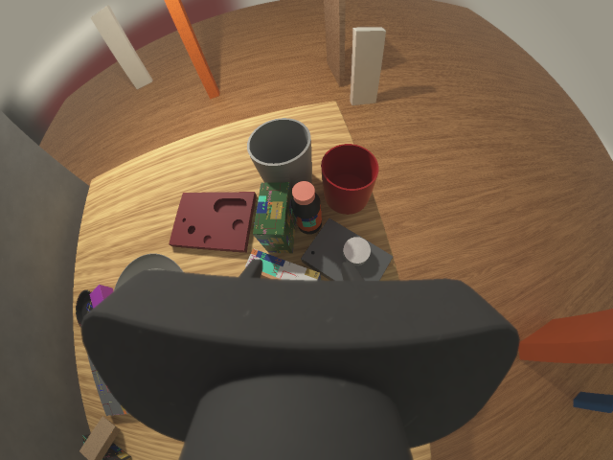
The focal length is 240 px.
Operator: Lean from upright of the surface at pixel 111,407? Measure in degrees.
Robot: about 90 degrees
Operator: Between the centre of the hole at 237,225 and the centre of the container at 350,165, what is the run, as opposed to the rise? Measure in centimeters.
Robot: about 20.3 centimetres
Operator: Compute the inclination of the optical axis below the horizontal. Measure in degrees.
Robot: about 68 degrees
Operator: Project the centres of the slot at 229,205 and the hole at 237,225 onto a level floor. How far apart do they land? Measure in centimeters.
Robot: about 4.5 centimetres
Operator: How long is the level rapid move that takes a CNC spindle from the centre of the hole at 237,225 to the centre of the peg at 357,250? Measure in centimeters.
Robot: about 20.7 centimetres
